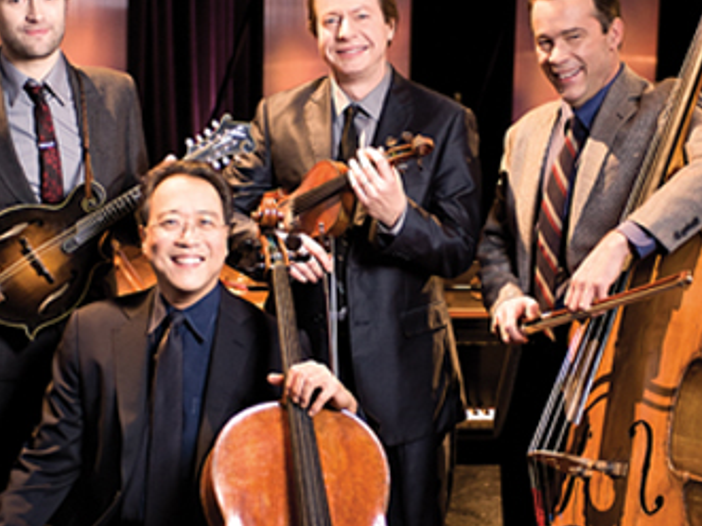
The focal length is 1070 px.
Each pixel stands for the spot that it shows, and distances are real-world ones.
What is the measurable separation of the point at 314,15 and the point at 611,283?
0.86 m

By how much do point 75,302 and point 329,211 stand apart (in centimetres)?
65

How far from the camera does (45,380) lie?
2.47m

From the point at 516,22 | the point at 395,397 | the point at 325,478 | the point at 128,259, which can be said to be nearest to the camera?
the point at 325,478

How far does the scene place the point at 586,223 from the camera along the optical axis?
2.15 meters

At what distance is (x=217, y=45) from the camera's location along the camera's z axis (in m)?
3.99

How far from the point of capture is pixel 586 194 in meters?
2.16

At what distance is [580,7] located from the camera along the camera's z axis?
6.97 feet

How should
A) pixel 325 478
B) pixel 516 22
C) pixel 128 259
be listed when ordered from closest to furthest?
pixel 325 478
pixel 128 259
pixel 516 22

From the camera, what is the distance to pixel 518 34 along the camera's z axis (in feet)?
17.5

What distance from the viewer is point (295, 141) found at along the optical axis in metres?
2.38

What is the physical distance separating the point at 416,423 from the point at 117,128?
37.9 inches

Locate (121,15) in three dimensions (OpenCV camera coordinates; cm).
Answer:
(-88, -95, 411)

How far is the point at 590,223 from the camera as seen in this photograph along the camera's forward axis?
2148mm

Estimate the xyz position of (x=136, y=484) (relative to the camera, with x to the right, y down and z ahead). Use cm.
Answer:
(-41, 42, 202)

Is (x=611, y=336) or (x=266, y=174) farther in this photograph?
(x=266, y=174)

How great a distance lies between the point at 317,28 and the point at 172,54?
6.35ft

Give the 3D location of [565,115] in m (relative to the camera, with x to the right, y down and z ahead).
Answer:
(0.45, -0.31, 2.24)

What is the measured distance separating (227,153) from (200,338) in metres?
0.48

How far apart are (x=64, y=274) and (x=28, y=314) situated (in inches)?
4.7

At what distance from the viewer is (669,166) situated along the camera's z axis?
205 cm

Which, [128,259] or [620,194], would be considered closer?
[620,194]
